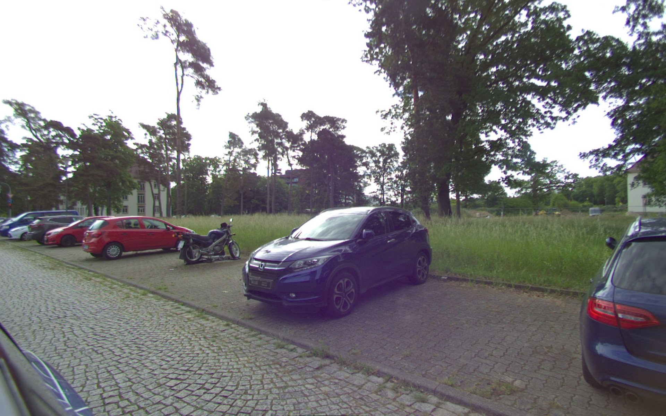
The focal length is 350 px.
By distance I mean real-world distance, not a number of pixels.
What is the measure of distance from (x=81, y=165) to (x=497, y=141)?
2059 inches

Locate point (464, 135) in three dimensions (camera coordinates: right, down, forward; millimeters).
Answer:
(11203, -5652, 28297)

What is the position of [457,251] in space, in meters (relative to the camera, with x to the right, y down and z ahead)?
(3.17, 1.07, 8.46)

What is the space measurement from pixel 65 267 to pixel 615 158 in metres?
25.1

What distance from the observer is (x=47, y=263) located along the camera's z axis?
12094 mm

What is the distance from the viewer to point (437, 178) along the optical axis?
23.7 meters

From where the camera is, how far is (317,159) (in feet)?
205

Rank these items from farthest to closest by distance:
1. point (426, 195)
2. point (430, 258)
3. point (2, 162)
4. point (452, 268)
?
point (2, 162) > point (426, 195) > point (452, 268) > point (430, 258)

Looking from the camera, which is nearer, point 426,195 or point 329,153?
point 426,195

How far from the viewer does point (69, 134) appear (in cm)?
4635

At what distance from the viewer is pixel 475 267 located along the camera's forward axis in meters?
7.74

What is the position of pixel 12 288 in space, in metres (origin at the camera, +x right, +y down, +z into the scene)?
(-6.60, 1.66, 7.24)

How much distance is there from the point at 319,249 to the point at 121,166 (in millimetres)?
65852

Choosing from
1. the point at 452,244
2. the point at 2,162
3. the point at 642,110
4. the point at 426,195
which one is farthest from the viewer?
the point at 2,162

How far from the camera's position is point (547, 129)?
93.4ft

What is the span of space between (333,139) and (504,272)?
2166 inches

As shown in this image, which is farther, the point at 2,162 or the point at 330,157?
the point at 2,162

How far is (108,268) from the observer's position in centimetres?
1038

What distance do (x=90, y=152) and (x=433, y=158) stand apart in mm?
45570

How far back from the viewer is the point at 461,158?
27.1m

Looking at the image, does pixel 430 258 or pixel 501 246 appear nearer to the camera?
pixel 430 258

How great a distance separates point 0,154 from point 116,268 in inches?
3341

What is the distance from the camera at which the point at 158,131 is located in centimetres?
5877
